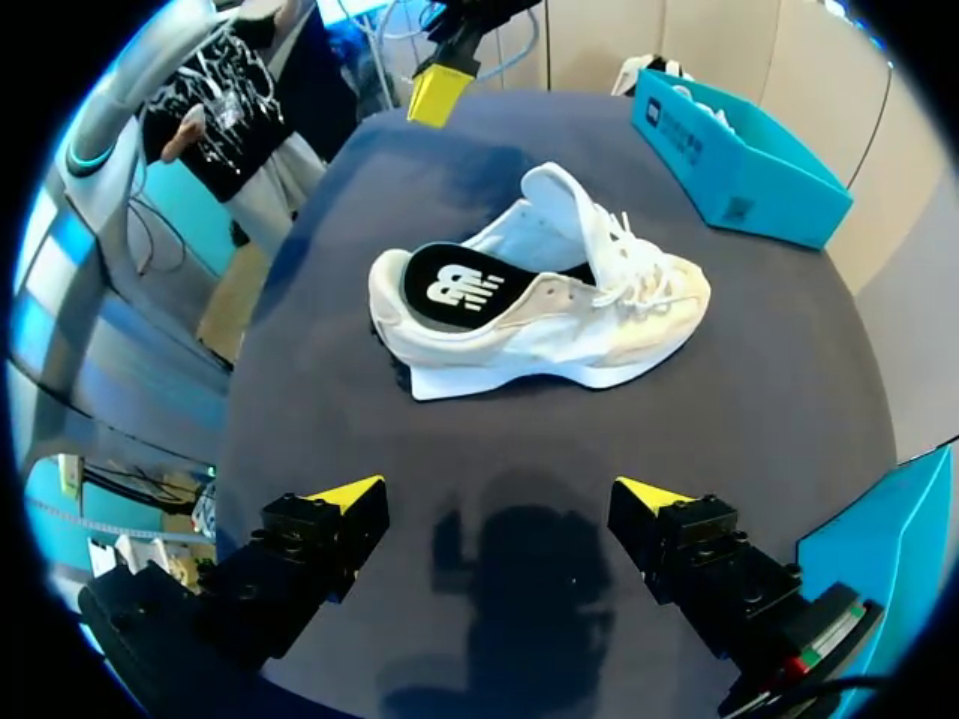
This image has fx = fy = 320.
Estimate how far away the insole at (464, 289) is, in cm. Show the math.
Real size ≈ 5.7 cm
Endpoints: (452, 324), (478, 252)
Size in pixels = √((478 - 452)² + (324 - 252)²) = 77 px
Distance from the camera = focal length · real size / size in pixels = 320 · 5.7 / 77 = 23.7 cm
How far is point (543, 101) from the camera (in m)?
0.544
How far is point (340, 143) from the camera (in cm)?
158.6
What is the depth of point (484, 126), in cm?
48.7
